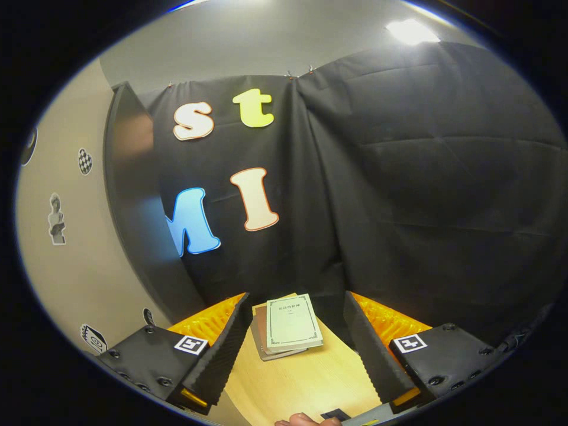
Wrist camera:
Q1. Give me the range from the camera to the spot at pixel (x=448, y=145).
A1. about 0.416 m

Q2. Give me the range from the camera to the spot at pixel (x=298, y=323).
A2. about 0.502 m

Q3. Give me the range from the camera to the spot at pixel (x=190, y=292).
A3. about 0.505 m

